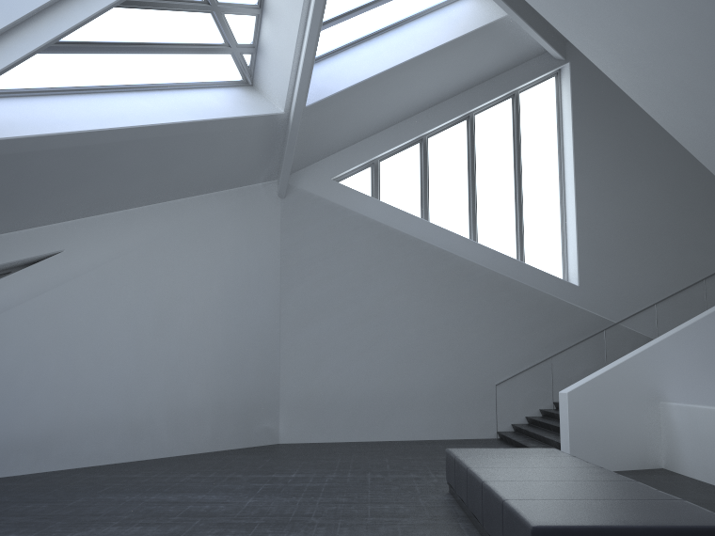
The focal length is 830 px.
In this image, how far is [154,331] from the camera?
616 inches

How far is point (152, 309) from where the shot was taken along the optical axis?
15639mm

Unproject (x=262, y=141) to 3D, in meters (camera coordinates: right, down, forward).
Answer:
(-2.01, -2.67, 17.51)

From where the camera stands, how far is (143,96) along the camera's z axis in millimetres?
15005

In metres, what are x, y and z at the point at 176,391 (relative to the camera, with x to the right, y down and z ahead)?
(-3.49, 2.38, 16.02)

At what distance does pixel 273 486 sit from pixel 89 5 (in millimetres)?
7059

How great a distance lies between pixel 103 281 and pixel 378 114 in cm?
795

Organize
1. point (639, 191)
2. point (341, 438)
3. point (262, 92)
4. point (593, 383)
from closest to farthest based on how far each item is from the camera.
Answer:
1. point (593, 383)
2. point (262, 92)
3. point (341, 438)
4. point (639, 191)

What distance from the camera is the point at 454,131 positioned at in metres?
21.3

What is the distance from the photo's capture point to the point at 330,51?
60.7 feet

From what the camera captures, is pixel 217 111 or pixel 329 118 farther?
pixel 329 118

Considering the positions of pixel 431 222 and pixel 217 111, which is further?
pixel 431 222

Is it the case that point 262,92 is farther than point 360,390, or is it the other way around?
point 360,390

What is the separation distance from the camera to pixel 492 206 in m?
21.4

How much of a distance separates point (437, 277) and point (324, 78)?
546cm

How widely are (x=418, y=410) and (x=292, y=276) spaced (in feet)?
14.1

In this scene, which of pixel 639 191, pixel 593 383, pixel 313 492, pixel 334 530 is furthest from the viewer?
pixel 639 191

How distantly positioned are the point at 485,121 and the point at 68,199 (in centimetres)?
1148

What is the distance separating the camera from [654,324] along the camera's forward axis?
70.5ft

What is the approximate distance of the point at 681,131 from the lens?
14.5 meters

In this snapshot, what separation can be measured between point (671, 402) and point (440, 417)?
6848 millimetres

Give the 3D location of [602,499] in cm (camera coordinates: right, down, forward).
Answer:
(198, 188, 681)

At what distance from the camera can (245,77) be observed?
17348 millimetres
